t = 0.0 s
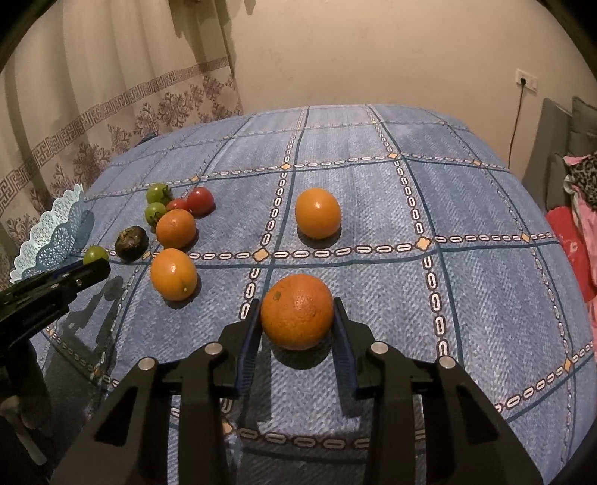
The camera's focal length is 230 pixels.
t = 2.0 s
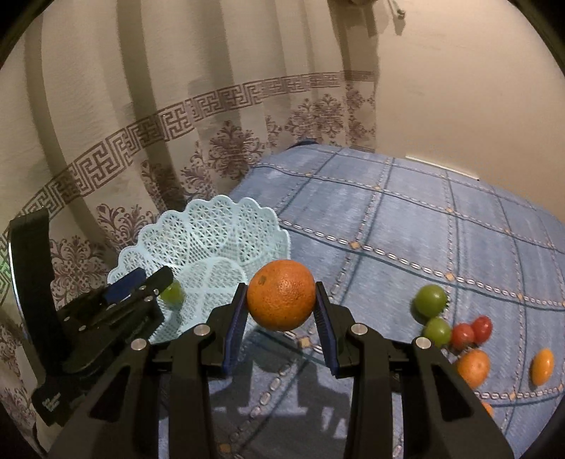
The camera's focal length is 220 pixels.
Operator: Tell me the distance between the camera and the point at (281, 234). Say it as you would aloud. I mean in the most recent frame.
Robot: twenty-one centimetres
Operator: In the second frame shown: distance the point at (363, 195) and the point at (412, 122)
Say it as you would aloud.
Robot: eighty-two centimetres
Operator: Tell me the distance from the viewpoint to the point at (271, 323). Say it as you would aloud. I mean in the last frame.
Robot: ten centimetres
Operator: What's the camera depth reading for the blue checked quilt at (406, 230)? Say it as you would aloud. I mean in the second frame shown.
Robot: twenty-five centimetres
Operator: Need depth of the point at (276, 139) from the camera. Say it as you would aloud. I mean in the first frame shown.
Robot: thirty-two centimetres
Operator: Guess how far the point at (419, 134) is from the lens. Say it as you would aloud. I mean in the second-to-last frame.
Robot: twenty-seven centimetres
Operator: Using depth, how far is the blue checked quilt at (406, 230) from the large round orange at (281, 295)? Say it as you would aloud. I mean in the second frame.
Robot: twenty-three centimetres
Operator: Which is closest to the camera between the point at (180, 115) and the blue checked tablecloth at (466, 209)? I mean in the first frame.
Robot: the blue checked tablecloth at (466, 209)
